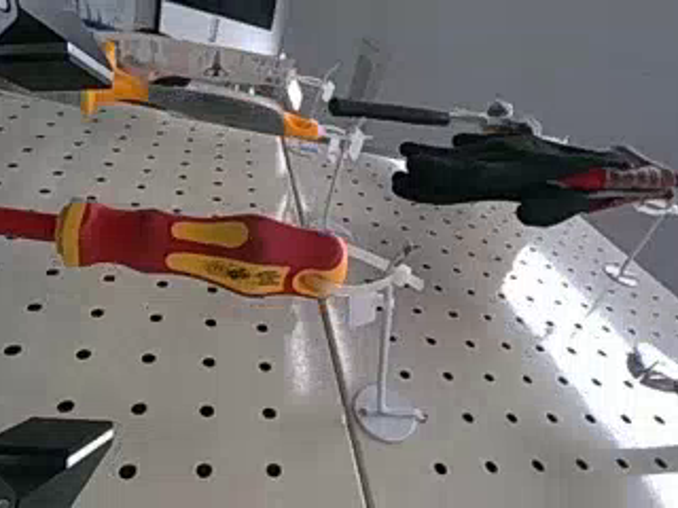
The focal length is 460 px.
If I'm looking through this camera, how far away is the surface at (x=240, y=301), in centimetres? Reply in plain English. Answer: The range from the camera to the surface at (x=240, y=301) is 28.2 cm.
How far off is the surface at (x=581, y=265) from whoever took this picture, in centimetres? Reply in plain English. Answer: The surface at (x=581, y=265) has a depth from the camera of 48.1 cm.
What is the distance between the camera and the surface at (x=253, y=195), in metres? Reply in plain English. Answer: The surface at (x=253, y=195) appears at a camera distance of 0.404 m.
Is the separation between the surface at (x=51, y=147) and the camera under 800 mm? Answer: yes
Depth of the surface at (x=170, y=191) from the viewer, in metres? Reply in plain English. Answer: Relative to the camera, the surface at (x=170, y=191) sits at a depth of 0.368 m.
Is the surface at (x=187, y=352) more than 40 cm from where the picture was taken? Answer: no
